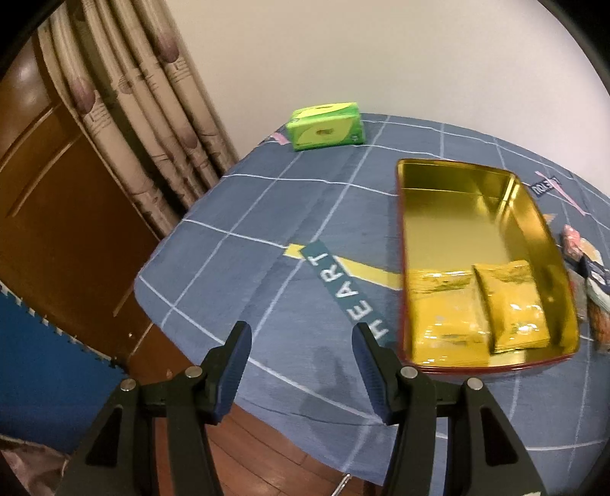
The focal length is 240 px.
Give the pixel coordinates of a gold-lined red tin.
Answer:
[458,214]

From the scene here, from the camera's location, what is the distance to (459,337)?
0.147 m

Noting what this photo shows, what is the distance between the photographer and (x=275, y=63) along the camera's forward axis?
45.1 centimetres

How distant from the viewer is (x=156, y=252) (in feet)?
1.109

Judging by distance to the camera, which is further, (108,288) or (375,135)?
(108,288)

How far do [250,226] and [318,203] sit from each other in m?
0.095

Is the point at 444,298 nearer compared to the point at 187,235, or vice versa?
the point at 444,298

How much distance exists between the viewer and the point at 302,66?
1.425ft

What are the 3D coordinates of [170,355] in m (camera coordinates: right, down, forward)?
(-0.532, 0.377, 0.798)

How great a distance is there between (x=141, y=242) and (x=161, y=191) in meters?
0.196

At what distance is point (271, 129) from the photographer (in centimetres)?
65.9

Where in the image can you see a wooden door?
(57, 210)

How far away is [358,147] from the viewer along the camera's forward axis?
0.366 m

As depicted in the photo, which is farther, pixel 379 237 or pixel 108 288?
pixel 108 288

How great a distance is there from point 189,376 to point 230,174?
1.396 ft

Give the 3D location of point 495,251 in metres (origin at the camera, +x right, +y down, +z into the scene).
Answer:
(0.216, -0.013, 0.194)

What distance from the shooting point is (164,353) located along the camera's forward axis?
80.8 centimetres

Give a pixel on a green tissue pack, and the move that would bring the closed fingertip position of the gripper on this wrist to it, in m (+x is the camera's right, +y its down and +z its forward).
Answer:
[326, 126], offset (0.045, -0.273, 0.225)

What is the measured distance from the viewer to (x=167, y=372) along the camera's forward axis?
29.78 inches

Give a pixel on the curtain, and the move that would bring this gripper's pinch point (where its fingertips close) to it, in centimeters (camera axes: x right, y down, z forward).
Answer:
[153,115], offset (-46.8, -50.5, 38.9)

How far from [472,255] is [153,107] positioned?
87.1cm
